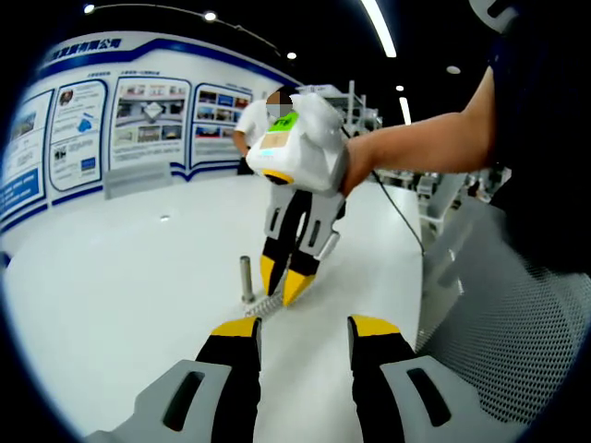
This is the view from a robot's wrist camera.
more distant: the spot at (457, 269) or the spot at (466, 227):
spot at (466, 227)
the spring at (263, 307) camera range (centimetres):
19.7
the spring at (263, 307) to the spot at (413, 206) straight line (centimetres):
84.6
distance the pin at (247, 278) to the spot at (323, 266) (centimetres):
14.1
how much farther the spot at (323, 266) is than the pin at (247, 278) (centimetres):
10.6
depth at the spot at (354, 207) (centimetres):
69.5
the spot at (164, 323) ↔ the spot at (457, 269) distance (centimetres):
38.3
point-to-point distance the spot at (354, 207)–the spot at (219, 268) (centimetres):
54.5
